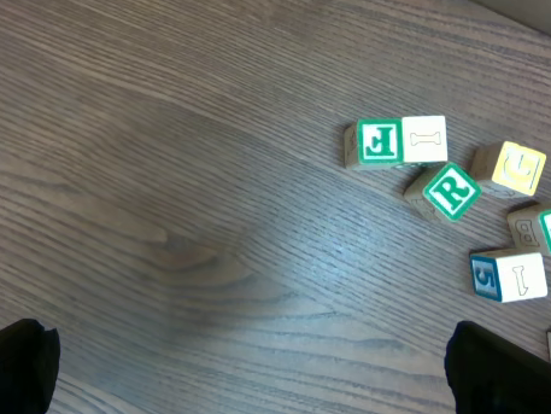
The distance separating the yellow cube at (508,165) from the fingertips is 25 cm.
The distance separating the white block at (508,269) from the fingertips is 24 cm.
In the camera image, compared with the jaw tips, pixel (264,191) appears higher.
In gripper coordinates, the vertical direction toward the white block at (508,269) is down.
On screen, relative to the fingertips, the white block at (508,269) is higher.
